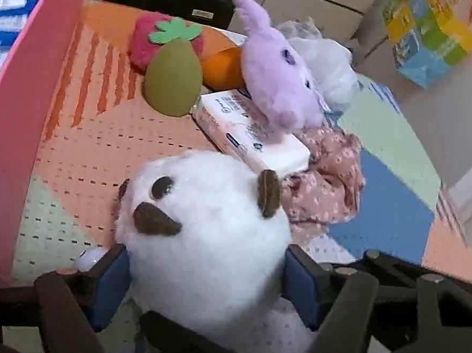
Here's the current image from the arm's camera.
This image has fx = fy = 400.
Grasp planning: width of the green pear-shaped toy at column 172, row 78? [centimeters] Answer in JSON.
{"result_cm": 3.9}
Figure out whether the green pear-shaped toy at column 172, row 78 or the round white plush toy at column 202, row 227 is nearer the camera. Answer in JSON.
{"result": "round white plush toy"}
